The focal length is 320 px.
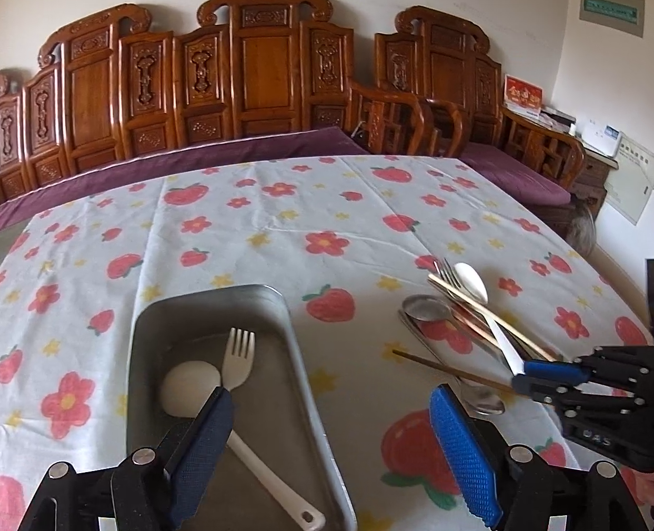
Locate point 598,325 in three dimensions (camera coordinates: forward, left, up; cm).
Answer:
(32.0, -36.9, -6.7)

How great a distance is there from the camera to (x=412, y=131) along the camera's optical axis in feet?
2.932

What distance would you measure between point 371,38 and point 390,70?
17.3 cm

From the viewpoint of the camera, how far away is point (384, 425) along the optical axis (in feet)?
0.728

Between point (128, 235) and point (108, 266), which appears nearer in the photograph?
point (108, 266)

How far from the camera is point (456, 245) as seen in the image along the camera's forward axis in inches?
16.87

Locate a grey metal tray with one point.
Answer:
(144,349)

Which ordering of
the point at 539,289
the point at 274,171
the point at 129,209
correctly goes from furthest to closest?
the point at 274,171, the point at 129,209, the point at 539,289

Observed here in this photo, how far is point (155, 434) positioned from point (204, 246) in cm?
25.1

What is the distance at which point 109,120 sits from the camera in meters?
0.958

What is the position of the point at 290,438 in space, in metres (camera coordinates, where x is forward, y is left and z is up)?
(0.210, 0.027, -0.124)

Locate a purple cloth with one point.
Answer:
(229, 160)

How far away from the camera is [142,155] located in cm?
104.6

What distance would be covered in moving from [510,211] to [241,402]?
0.571 metres

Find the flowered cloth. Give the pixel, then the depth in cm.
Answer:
[334, 212], 47.2 cm

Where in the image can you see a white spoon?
[189,388]

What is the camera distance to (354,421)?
0.735 feet

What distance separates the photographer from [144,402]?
0.620ft

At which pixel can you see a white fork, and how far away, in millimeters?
(238, 357), 251 millimeters

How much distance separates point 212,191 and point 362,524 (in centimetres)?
51.4

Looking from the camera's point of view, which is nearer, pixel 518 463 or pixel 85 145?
pixel 518 463

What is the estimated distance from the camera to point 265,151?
100.2 cm
